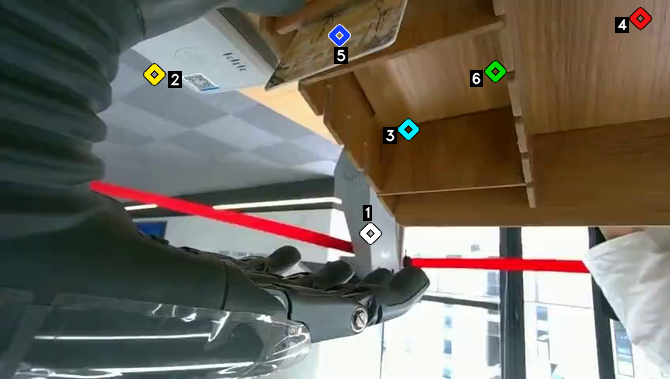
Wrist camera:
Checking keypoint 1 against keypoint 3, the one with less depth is keypoint 3.
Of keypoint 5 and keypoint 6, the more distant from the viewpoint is keypoint 6.
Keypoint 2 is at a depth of 180 centimeters.
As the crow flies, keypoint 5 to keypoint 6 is 12 centimeters.
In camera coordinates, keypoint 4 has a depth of 16 centimeters.
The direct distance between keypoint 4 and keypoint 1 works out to 117 centimeters.
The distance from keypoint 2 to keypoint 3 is 194 centimeters.
